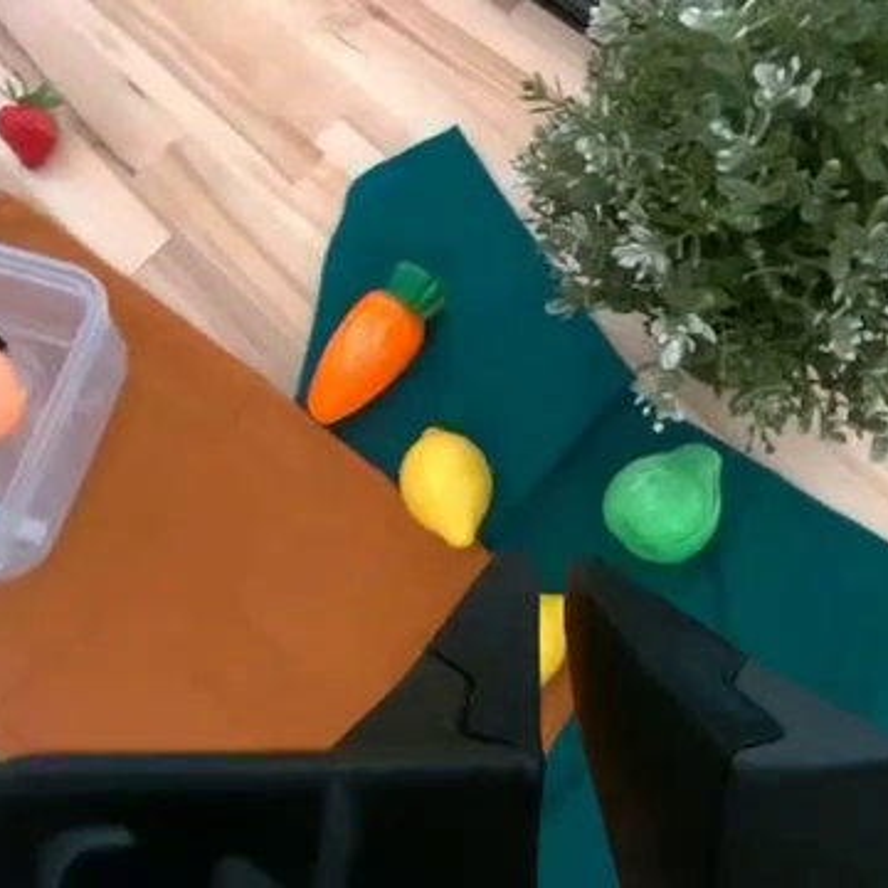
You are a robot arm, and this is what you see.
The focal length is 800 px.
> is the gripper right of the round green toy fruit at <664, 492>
No.
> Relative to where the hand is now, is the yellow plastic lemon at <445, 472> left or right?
Left.
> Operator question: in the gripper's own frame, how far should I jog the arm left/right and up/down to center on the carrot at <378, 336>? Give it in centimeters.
Left 4.9 centimeters; down 3.0 centimeters.
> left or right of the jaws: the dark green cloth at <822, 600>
Right.
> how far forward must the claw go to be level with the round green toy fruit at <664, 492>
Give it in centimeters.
Approx. 22.6 centimeters.
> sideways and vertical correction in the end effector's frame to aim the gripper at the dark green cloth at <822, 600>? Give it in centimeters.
Right 15.7 centimeters; down 13.7 centimeters.
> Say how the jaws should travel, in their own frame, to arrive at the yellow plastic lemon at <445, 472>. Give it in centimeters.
Left 1.6 centimeters; down 8.4 centimeters; forward 24.8 centimeters.
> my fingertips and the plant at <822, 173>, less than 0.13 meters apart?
No.
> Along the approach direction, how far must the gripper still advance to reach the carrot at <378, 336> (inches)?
Approx. 11.6 inches.
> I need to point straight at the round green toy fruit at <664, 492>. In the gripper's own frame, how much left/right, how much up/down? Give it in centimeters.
Right 8.0 centimeters; down 8.4 centimeters.
